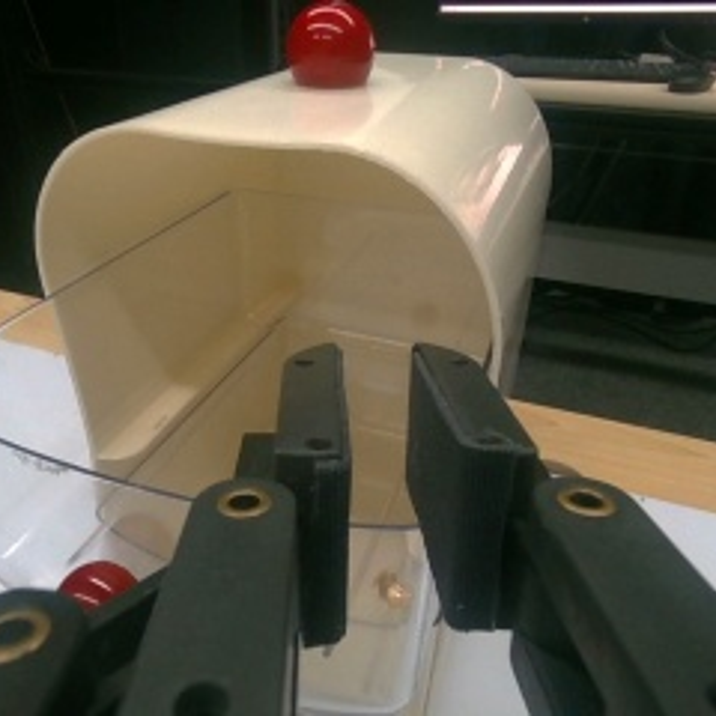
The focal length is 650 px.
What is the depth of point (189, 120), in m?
0.151
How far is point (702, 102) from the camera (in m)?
1.011
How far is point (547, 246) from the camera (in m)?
1.587
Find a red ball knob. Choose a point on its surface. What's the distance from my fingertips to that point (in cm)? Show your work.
Where the fingertips would meet: pixel (357, 396), depth ~ 11.2 cm
Red ball knob: pixel (329, 43), depth ~ 18.0 cm
Forward = object depth - fingertip depth = 18.0 - 11.2 = 6.8 cm
Right of the fingertips ~ -0.2 cm
Down from the fingertips ~ -9.4 cm
Total distance = sqrt(forward**2 + right**2 + down**2) = sqrt(6.8**2 + (-0.2)**2 + (-9.4)**2) = 11.6 cm
